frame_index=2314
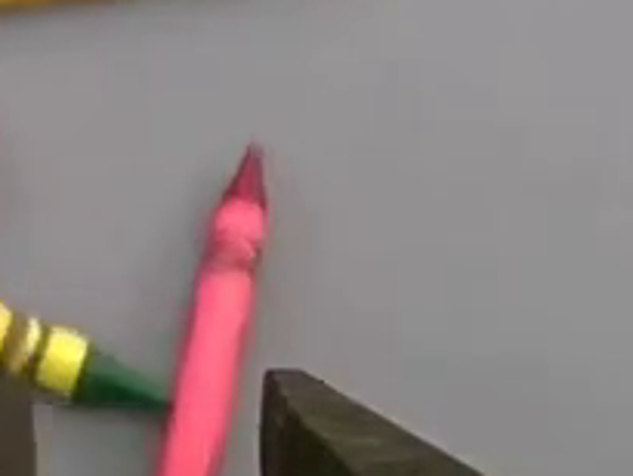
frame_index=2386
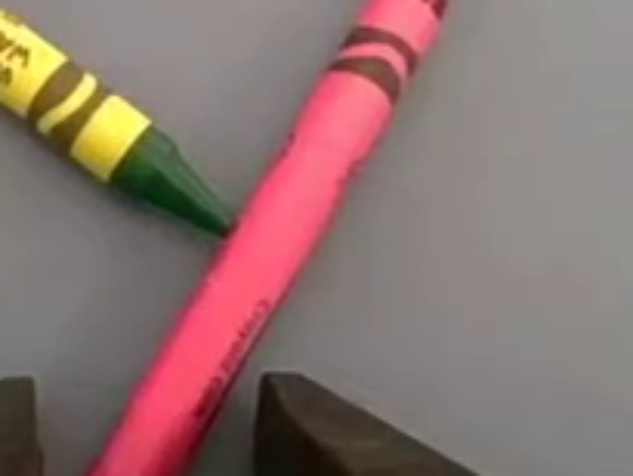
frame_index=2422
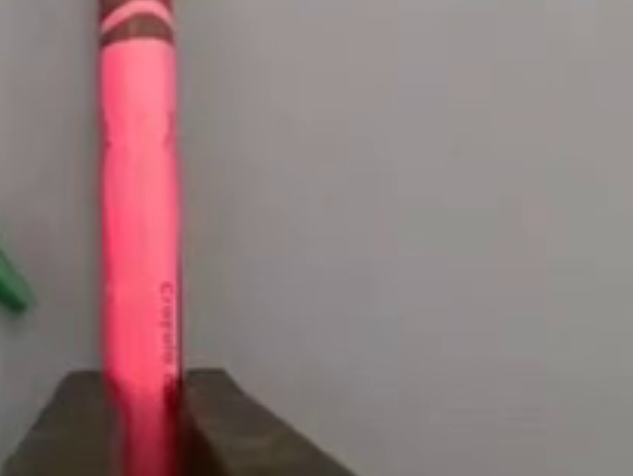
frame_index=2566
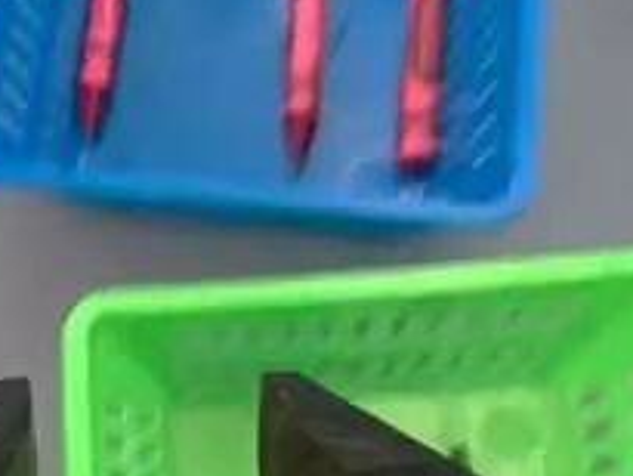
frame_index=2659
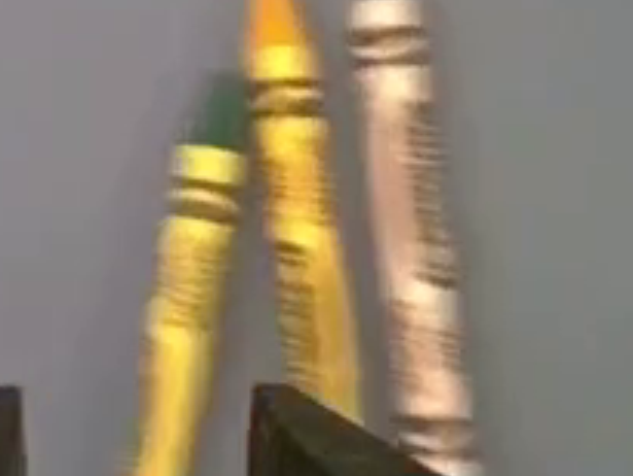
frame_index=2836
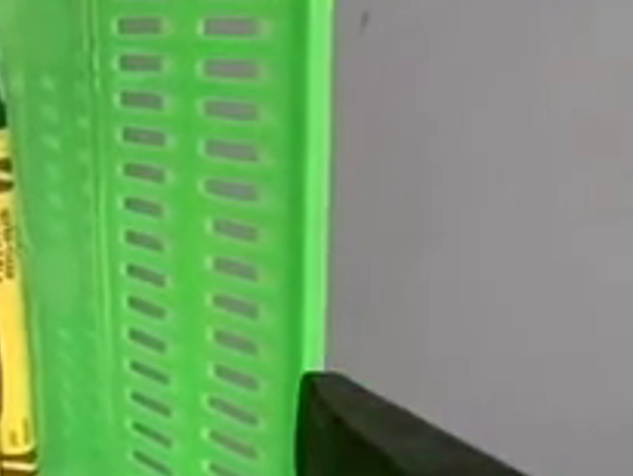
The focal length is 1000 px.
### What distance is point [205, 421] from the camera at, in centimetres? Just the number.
19.9

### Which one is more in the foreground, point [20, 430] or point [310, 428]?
point [310, 428]

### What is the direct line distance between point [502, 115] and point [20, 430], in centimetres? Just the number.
14.7

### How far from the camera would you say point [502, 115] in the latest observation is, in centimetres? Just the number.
27.3

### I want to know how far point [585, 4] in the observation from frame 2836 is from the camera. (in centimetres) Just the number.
28.3

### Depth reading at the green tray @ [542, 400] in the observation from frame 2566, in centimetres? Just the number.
23.4

